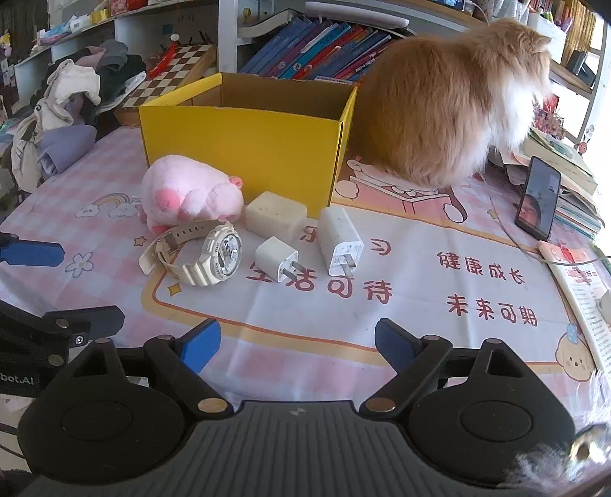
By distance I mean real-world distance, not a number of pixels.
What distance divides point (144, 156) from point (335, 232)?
0.366 metres

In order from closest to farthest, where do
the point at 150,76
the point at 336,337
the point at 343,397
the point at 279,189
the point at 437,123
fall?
the point at 343,397, the point at 336,337, the point at 279,189, the point at 437,123, the point at 150,76

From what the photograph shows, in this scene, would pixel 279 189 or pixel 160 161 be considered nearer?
pixel 160 161

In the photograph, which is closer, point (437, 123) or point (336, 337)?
point (336, 337)

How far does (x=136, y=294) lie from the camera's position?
232 millimetres

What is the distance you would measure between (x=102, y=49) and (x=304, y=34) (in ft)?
1.780

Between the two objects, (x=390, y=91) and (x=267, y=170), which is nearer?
(x=267, y=170)

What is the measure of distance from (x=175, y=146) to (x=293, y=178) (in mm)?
142

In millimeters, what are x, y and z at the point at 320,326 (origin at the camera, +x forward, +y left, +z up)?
(227, -21, -58)

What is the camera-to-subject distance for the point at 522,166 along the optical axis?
1.299 ft

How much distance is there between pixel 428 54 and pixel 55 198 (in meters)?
0.621

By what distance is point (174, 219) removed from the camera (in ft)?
0.826

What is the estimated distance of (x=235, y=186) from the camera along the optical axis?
0.279 m

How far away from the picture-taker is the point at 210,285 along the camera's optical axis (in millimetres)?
235

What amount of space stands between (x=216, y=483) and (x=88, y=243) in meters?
0.334

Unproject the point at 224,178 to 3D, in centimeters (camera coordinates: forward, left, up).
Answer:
(27.5, 7.1, 7.7)

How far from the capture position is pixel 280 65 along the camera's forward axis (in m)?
0.603

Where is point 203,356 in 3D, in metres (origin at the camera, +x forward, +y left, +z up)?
(0.111, 0.039, -0.043)

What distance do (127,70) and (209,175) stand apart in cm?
60.0

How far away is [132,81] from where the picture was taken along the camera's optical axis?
0.517m

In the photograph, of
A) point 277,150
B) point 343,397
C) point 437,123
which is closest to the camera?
point 343,397

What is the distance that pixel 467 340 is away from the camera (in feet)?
0.726

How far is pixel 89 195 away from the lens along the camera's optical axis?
334 millimetres
